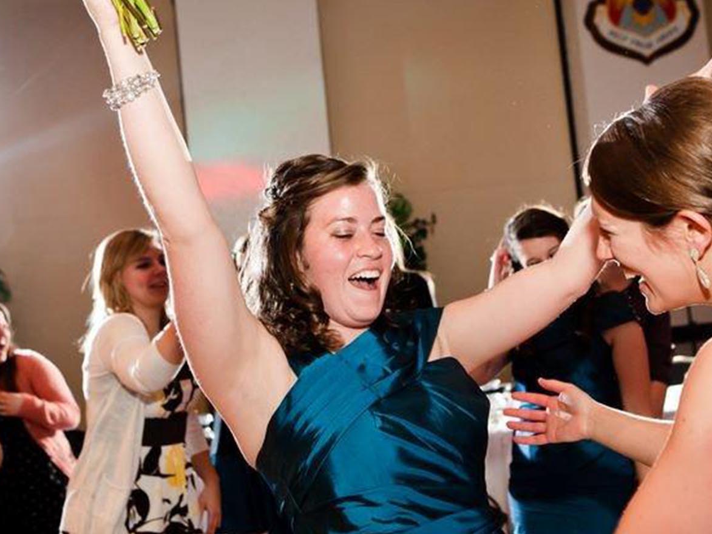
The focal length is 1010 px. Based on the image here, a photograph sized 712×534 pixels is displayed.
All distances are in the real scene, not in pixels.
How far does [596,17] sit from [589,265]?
5930 mm

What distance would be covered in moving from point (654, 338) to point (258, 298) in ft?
6.02

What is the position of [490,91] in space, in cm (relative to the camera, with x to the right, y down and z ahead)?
(100, -130, 747)

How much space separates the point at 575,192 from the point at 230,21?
276 centimetres

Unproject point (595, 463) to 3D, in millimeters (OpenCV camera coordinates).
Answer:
(646, 531, 2704)

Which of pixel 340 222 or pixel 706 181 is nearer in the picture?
pixel 706 181

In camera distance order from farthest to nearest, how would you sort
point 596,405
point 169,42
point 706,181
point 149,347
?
point 169,42 → point 149,347 → point 596,405 → point 706,181

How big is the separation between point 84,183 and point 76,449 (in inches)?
119

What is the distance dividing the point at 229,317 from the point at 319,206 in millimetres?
339

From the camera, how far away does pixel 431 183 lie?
742cm

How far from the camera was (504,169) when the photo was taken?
7.43 meters

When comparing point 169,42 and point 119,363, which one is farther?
point 169,42

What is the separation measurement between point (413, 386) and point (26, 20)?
6625 millimetres

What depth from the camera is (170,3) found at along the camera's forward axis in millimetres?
7198

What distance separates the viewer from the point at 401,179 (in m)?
7.40

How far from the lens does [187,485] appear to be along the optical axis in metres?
3.06

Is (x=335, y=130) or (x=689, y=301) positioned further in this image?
(x=335, y=130)

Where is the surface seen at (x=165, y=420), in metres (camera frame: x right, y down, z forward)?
(-0.57, 0.46, 3.04)

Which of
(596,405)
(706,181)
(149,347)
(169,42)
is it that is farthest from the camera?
(169,42)

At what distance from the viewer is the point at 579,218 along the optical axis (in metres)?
1.89

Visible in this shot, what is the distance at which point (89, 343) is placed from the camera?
303 cm

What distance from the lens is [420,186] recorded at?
24.3 feet

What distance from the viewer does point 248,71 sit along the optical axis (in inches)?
277
